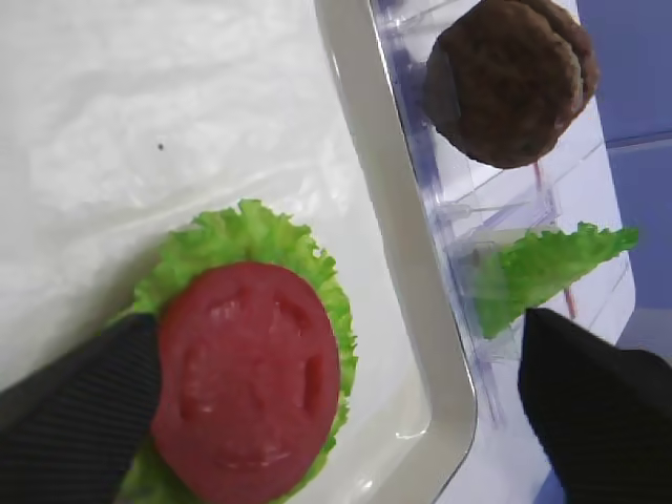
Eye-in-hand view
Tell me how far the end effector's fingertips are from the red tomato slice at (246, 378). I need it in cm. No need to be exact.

About 7 centimetres.

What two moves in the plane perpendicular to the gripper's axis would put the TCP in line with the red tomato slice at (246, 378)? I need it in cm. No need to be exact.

3 centimetres to the left, 4 centimetres down.

